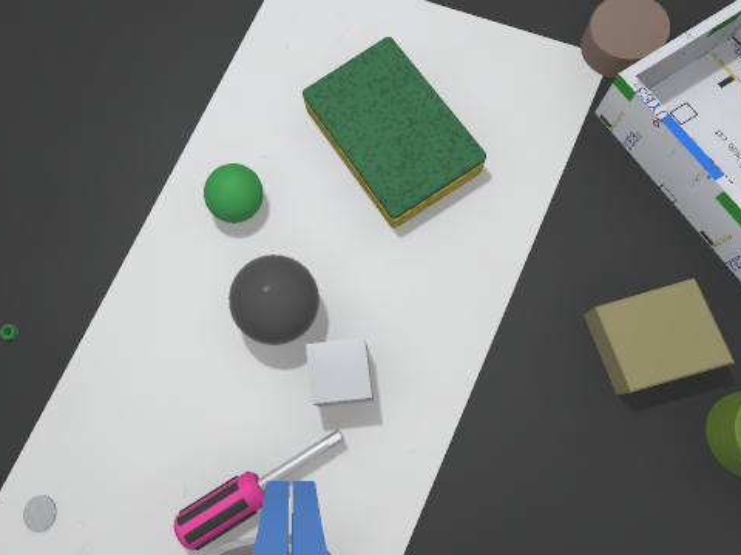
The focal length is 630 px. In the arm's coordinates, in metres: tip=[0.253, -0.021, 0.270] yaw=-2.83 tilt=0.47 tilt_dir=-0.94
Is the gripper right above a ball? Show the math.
Ball: pixel (274, 299)
Where the gripper would land: (359, 457)
Error right in the picture ≈ -0.045 m
Error up in the picture ≈ 0.090 m
Picture right, in the arm's axes = (cos(yaw), sin(yaw)) = (cos(-2.83), sin(-2.83)) = (-0.952, -0.307)
Picture up, in the arm's axes = (-sin(yaw), cos(yaw)) = (0.307, -0.952)
Move = error right * picture right + error up * picture up = -0.045 * (-0.952, -0.307) + 0.090 * (0.307, -0.952) = (0.070, -0.072) m
Target = tip + move = (0.253, -0.021) + (0.070, -0.072) = (0.323, -0.093) m
Length of the move = sqrt(0.070^2 + (-0.072)^2) = 0.100 m
Lined up (within 0.02 m)? 0.100 >= 0.02, so no
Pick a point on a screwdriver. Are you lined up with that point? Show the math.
Screwdriver: pixel (238, 498)
Where the gripper would land: (359, 457)
Error right in the picture ≈ -0.070 m
Error up in the picture ≈ -0.023 m
Picture right, in the arm's axes = (cos(yaw), sin(yaw)) = (cos(-2.83), sin(-2.83)) = (-0.952, -0.307)
Picture up, in the arm's axes = (-sin(yaw), cos(yaw)) = (0.307, -0.952)
Move = error right * picture right + error up * picture up = -0.070 * (-0.952, -0.307) + (-0.023) * (0.307, -0.952) = (0.060, 0.043) m
Target = tip + move = (0.253, -0.021) + (0.060, 0.043) = (0.313, 0.022) m
Length of the move = sqrt(0.060^2 + 0.043^2) = 0.074 m
Lined up (within 0.02 m)? 0.074 >= 0.02, so no
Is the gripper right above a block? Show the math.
Block: pixel (338, 372)
Where the gripper would land: (359, 457)
Error right in the picture ≈ -0.009 m
Error up in the picture ≈ 0.050 m
Picture right, in the arm's axes = (cos(yaw), sin(yaw)) = (cos(-2.83), sin(-2.83)) = (-0.952, -0.307)
Picture up, in the arm's axes = (-sin(yaw), cos(yaw)) = (0.307, -0.952)
Move = error right * picture right + error up * picture up = -0.009 * (-0.952, -0.307) + 0.050 * (0.307, -0.952) = (0.024, -0.045) m
Target = tip + move = (0.253, -0.021) + (0.024, -0.045) = (0.277, -0.066) m
Length of the move = sqrt(0.024^2 + (-0.045)^2) = 0.051 m
Lined up (within 0.02 m)? 0.051 >= 0.02, so no
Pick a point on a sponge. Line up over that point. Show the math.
Sponge: pixel (394, 131)
Where the gripper would land: (359, 457)
Error right in the picture ≈ 0.029 m
Error up in the picture ≈ 0.208 m
Picture right, in the arm's axes = (cos(yaw), sin(yaw)) = (cos(-2.83), sin(-2.83)) = (-0.952, -0.307)
Picture up, in the arm's axes = (-sin(yaw), cos(yaw)) = (0.307, -0.952)
Move = error right * picture right + error up * picture up = 0.029 * (-0.952, -0.307) + 0.208 * (0.307, -0.952) = (0.036, -0.207) m
Target = tip + move = (0.253, -0.021) + (0.036, -0.207) = (0.289, -0.228) m
Length of the move = sqrt(0.036^2 + (-0.207)^2) = 0.210 m
Lined up already (within 0.02 m)? 0.210 >= 0.02, so no
